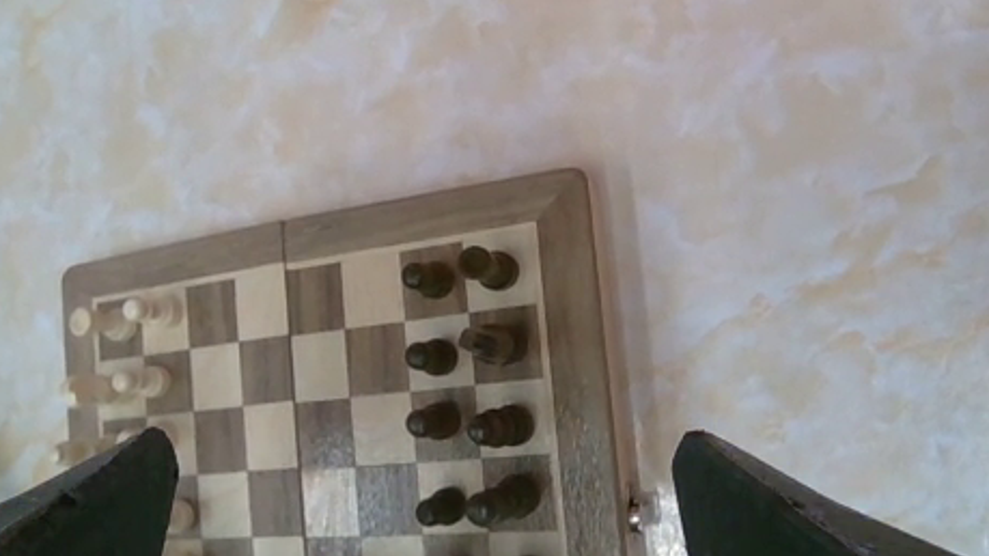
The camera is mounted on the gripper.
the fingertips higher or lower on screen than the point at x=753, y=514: higher
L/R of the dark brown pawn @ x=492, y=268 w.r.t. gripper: right
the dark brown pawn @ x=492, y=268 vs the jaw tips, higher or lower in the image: higher
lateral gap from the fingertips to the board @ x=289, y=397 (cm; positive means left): 6.8
